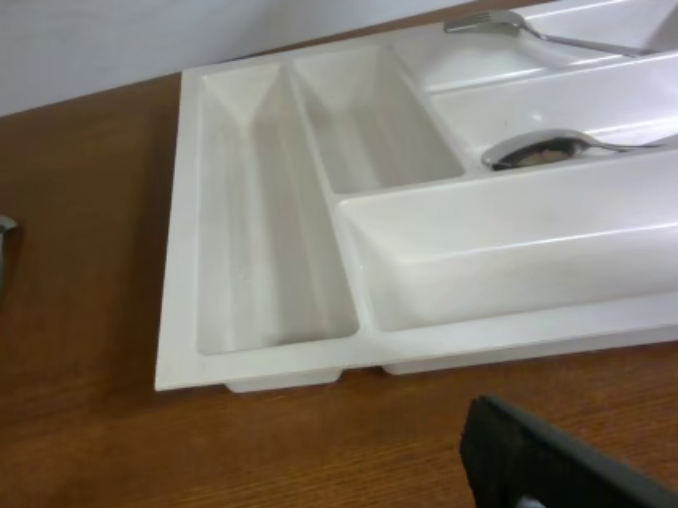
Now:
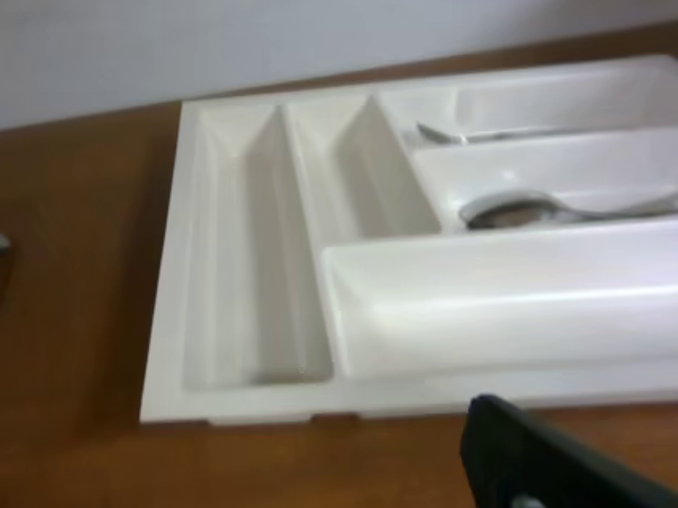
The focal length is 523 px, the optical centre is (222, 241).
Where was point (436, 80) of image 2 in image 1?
[449, 23]
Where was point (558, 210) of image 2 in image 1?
[589, 146]
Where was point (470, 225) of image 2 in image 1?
[495, 167]
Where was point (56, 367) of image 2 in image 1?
[69, 344]
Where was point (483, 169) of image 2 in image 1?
[505, 109]
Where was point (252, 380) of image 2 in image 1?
[271, 341]
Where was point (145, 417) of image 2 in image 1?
[160, 386]
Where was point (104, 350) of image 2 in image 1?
[117, 323]
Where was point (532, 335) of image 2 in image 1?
[570, 278]
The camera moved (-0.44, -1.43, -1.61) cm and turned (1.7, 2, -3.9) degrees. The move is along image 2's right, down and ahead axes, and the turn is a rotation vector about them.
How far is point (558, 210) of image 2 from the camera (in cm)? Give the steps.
Match in image 1: (589, 146)
Lens distortion: small
Without the rotation = (589, 146) rotated by (-1.7, -2, 3.9) degrees = (566, 188)
Disparity in y = 188 - 210 = -22 px
Pixels from centre = 188 - 241 = -53 px
Depth = (focal length * move down - pixels from centre * move ahead) / disparity = (523 * (-1.43) - (-53) * (-1.61)) / (-22) = (-747.89 - 85.33) / (-22) = -833.22 / (-22) = 37.9 cm
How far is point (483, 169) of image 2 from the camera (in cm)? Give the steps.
Match in image 1: (505, 109)
Lens distortion: small
Without the rotation = (505, 109) rotated by (-1.7, -2, 3.9) degrees = (488, 146)
Disparity in y = 146 - 169 = -23 px
Pixels from centre = 146 - 241 = -95 px
Depth = (focal length * move down - pixels from centre * move ahead) / disparity = (523 * (-1.43) - (-95) * (-1.61)) / (-23) = (-747.89 - 152.95) / (-23) = -900.84 / (-23) = 39.2 cm
